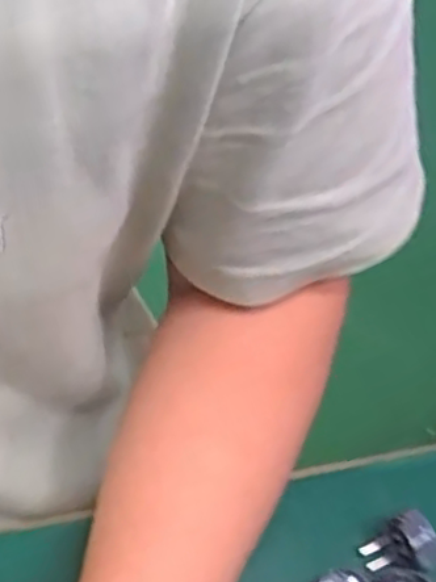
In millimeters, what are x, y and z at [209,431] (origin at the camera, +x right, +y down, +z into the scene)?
(-4, 63, 358)

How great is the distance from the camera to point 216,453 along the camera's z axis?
0.354 meters

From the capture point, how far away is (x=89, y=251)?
0.310m

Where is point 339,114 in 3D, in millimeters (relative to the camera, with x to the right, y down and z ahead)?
(44, -64, 322)

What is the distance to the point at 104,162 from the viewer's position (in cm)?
28.2

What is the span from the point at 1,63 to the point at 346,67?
0.128m

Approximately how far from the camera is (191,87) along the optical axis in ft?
0.928

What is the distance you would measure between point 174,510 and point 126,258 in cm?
11.5

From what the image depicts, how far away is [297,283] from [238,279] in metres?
0.026

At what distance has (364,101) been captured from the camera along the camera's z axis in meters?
0.327

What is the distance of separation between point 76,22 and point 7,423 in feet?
0.646

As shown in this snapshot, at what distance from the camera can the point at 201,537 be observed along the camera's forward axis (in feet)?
1.084

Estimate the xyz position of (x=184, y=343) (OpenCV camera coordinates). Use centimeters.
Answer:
(-1.6, 2.5, 38.4)

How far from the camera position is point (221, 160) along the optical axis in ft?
1.057

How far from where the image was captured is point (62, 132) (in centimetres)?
26.0

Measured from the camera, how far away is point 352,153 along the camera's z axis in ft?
1.099
